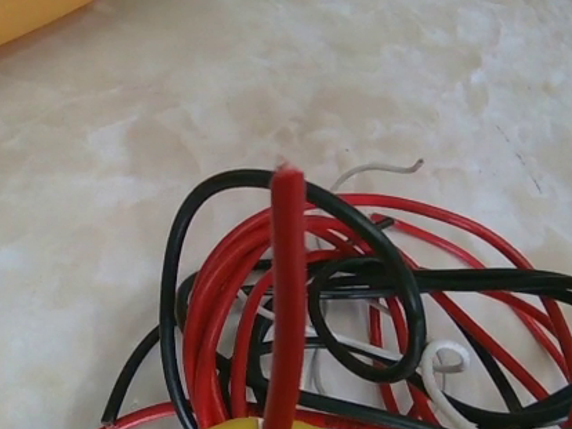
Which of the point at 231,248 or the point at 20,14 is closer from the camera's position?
the point at 231,248

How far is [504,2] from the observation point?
348mm

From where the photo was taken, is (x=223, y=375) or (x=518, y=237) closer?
(x=223, y=375)

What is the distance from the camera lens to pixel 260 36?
0.229 m

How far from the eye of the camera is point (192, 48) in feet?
0.683

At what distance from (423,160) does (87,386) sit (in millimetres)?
160

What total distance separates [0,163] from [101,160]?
2.8cm

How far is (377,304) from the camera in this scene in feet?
0.568

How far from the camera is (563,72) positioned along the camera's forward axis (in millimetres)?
330

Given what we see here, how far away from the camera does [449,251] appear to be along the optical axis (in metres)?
0.206

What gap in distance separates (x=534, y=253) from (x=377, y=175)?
0.075 meters

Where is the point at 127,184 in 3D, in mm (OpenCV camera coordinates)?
(-48, -9, 164)

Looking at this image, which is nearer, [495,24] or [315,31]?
[315,31]

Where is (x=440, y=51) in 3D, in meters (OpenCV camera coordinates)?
(0.078, -0.082, 0.284)

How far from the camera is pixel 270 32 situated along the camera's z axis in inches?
9.19

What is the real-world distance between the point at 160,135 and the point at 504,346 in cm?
13.9

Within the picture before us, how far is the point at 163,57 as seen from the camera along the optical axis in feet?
0.654
